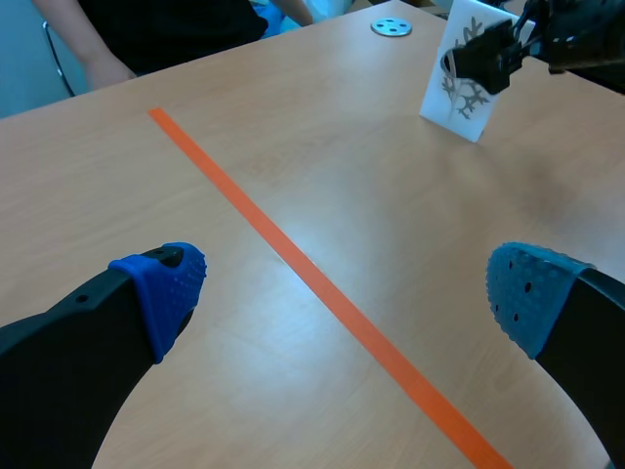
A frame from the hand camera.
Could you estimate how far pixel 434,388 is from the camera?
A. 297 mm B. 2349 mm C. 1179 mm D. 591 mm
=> A. 297 mm
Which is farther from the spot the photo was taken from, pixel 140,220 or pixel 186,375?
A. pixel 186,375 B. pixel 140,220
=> B. pixel 140,220
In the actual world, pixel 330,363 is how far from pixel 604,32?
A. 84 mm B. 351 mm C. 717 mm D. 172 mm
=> B. 351 mm
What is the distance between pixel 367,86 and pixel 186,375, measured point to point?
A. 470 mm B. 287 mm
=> A. 470 mm
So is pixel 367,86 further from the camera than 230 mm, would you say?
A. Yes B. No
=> A. Yes
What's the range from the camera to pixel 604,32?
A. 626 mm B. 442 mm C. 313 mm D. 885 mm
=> C. 313 mm
